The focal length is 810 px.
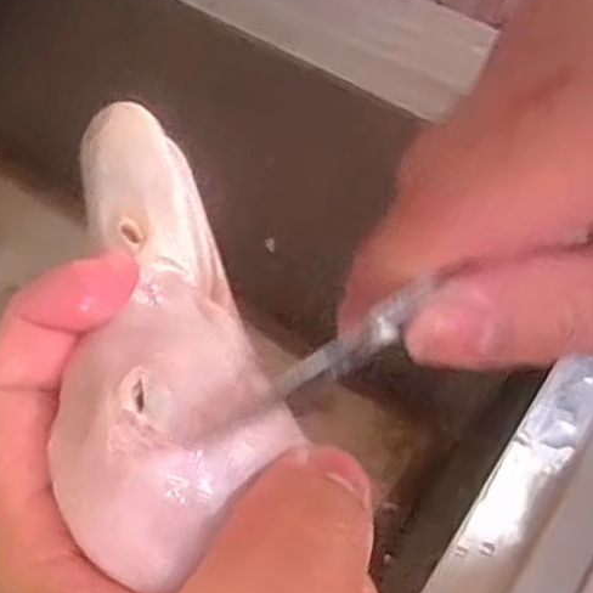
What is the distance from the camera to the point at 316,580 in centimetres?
13.7

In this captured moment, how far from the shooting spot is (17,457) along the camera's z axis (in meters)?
0.155

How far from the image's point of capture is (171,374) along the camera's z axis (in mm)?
159

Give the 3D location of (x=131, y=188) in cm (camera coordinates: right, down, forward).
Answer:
(-4.0, -2.6, 19.5)

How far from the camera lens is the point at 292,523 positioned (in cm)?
14.0

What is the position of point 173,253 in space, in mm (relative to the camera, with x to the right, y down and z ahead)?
(-29, -10, 188)

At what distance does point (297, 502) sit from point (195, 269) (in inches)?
2.60

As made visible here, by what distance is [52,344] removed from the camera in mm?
164

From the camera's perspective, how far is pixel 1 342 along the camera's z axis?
160mm

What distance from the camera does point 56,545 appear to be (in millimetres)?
149

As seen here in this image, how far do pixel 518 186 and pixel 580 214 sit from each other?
0.038ft

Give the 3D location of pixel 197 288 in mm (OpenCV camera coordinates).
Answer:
(-23, -1, 184)

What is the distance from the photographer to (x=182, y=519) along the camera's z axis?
0.145 meters

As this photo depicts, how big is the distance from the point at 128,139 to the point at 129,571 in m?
0.109

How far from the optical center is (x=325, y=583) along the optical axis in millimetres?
137
